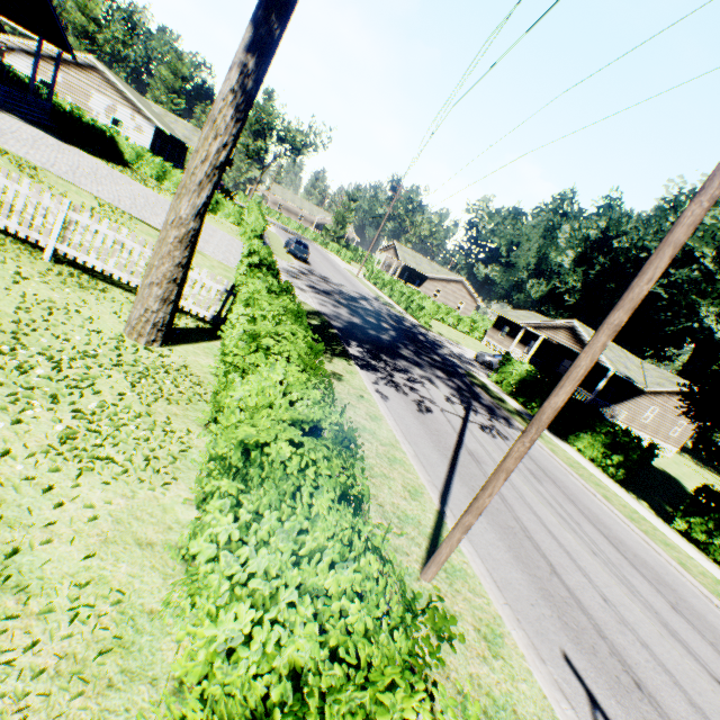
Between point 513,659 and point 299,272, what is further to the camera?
point 299,272

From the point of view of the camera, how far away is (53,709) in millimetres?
2574

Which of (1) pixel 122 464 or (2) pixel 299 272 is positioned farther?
(2) pixel 299 272

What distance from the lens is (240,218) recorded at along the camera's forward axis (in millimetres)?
33375

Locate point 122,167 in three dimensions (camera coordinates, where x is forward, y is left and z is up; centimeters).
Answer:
(2491, 1646, 1335)

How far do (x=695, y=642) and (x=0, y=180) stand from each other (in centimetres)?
1728

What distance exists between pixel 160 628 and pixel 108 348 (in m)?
5.24

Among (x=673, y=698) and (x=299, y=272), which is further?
(x=299, y=272)

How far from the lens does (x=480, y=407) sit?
54.1ft

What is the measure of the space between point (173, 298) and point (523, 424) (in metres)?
15.7

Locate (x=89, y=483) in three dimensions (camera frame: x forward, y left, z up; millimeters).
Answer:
(4219, 3171, -1444)

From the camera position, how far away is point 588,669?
5371 mm

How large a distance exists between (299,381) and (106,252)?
7.06 metres

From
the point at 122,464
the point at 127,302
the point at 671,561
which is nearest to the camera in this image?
the point at 122,464

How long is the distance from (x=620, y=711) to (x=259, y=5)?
39.4 ft

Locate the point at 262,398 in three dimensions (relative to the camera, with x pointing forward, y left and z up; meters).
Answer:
(3.63, 0.98, -0.39)

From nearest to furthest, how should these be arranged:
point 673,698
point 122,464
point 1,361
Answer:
point 122,464
point 1,361
point 673,698

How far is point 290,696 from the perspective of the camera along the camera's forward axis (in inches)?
59.0

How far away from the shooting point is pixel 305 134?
4975cm

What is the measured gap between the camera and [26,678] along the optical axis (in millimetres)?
2641

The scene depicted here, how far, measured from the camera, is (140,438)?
512 centimetres

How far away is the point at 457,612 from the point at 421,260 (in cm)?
5589

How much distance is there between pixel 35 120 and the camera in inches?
828
